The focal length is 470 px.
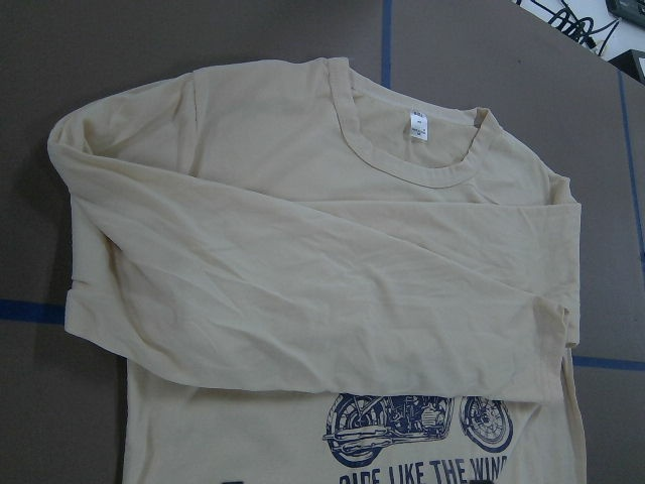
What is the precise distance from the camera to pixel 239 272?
0.293 meters

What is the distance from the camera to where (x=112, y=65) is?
0.948 feet

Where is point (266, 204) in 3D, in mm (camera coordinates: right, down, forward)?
(-38, -27, 317)

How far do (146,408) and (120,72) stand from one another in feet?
0.663

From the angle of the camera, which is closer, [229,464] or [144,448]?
[144,448]

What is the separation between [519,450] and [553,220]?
22.6 centimetres

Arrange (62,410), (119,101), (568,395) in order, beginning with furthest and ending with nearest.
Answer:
(568,395)
(119,101)
(62,410)

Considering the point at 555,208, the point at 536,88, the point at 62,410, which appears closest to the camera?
the point at 62,410

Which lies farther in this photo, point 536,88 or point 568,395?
point 536,88

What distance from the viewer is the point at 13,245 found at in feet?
0.796

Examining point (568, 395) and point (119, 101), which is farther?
point (568, 395)

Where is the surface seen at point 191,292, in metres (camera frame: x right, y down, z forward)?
(-0.075, 0.027, 0.268)

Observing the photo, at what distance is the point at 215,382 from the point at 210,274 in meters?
0.062

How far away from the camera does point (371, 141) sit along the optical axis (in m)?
0.382

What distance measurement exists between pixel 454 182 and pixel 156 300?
28.3 cm

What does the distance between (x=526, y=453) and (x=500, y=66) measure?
1.261 ft

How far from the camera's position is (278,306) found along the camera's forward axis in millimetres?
298

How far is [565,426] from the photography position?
16.96 inches

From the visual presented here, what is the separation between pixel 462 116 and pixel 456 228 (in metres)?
0.119

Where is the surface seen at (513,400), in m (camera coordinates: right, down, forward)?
(0.164, 0.134, 0.404)

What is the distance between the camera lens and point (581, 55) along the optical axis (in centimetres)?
60.0

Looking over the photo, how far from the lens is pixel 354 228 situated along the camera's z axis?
0.350 meters

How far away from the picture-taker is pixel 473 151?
44.8 cm
